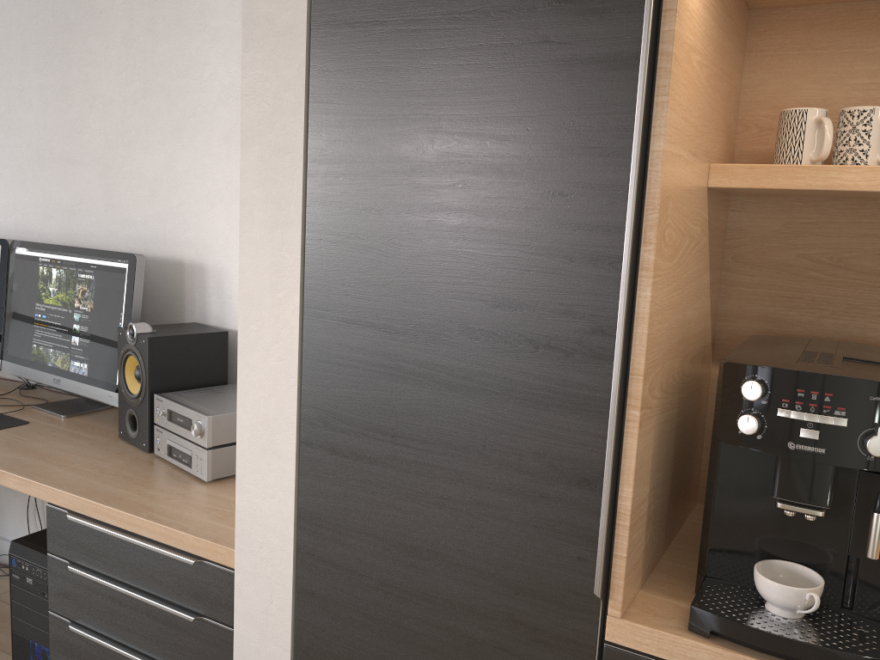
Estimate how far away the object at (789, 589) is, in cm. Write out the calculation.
Opposite edges: (754, 584), (824, 584)
Actual size ≈ 10.3 cm
Apparent size = 824 − 754 = 70 px
Focal length ≈ 760 px
Distance = focal length × actual size / apparent size = 760 × 10.3 / 70 = 111.8 cm
